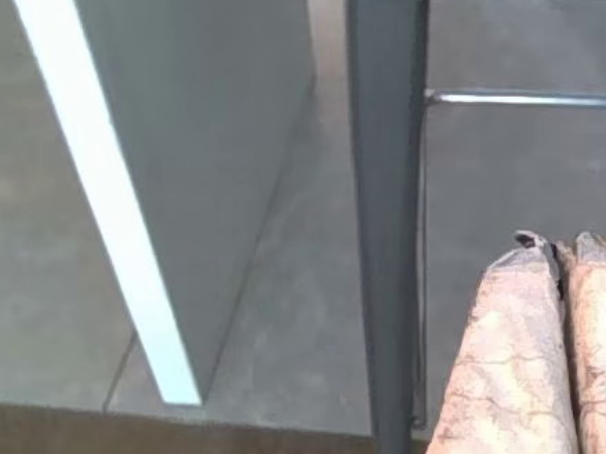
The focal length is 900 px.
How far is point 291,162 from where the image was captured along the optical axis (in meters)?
1.191

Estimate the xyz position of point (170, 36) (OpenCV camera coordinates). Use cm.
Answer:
(-10.3, -15.5, 78.9)

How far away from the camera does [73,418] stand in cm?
93.1

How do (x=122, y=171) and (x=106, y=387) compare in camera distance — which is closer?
(x=122, y=171)

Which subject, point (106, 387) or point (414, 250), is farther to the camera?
point (106, 387)

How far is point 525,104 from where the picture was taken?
1249mm

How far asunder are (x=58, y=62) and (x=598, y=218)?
2.218ft

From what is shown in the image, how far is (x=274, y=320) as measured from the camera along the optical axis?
3.278 ft

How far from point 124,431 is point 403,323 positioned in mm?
384

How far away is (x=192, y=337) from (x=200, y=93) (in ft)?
0.747

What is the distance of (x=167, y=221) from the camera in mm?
801

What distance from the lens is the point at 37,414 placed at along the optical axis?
939 millimetres

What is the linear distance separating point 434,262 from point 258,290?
0.666 feet

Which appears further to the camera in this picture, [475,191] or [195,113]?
[475,191]

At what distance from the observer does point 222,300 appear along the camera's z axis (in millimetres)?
964

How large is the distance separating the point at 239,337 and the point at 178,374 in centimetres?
11.5

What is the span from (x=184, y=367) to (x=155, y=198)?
0.626ft

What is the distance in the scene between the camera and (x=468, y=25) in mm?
1406

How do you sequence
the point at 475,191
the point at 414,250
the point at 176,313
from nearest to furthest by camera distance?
the point at 414,250, the point at 176,313, the point at 475,191

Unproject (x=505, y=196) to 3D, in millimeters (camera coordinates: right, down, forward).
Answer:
(257, -39, 1113)

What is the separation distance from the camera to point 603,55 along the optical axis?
1326 mm

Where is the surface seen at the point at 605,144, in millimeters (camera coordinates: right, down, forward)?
(409, -115, 1175)

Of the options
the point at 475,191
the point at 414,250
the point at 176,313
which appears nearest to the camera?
the point at 414,250
